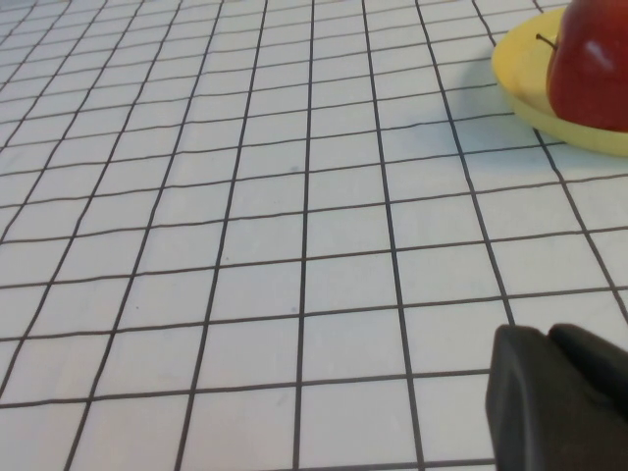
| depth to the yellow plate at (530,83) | 41 cm |
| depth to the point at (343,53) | 50 cm |
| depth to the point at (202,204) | 37 cm |
